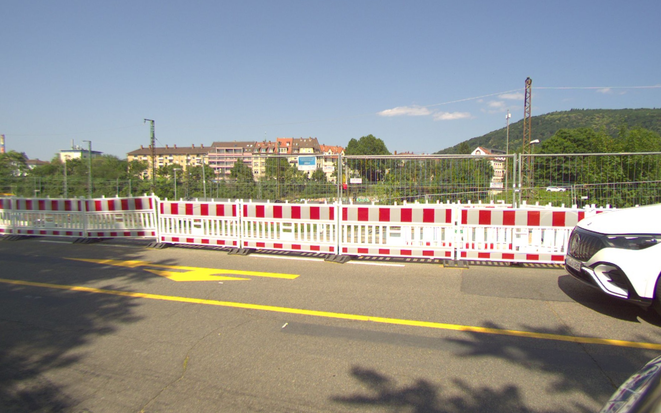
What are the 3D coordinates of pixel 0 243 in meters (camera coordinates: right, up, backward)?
(-8.10, -0.87, -9.19)

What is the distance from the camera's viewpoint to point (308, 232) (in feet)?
33.6

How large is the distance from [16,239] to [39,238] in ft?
1.56

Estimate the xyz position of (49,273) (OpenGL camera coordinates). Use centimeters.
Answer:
(-470, -107, -625)

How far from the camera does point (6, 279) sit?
590cm

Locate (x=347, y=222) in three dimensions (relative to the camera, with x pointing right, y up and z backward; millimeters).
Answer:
(357, -304, -7498)

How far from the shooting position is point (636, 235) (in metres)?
4.04

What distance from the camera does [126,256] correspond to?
7.47 metres

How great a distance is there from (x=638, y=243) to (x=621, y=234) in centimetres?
19

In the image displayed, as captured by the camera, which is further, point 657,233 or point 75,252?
point 75,252

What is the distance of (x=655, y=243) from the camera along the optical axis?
12.2ft

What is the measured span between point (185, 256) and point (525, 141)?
30725 mm

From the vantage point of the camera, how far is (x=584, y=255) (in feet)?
15.2

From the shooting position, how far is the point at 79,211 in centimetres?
915

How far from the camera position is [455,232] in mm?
7361

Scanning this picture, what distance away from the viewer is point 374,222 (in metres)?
7.44

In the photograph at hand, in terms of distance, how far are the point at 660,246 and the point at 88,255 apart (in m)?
9.18

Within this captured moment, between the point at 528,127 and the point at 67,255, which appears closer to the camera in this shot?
the point at 67,255

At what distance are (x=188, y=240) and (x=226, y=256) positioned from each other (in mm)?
1276

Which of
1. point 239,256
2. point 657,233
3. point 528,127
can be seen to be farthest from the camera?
point 528,127

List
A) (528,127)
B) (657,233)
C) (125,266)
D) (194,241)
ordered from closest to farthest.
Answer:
(657,233) → (125,266) → (194,241) → (528,127)

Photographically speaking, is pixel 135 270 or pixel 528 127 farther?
pixel 528 127

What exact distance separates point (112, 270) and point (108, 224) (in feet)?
23.5
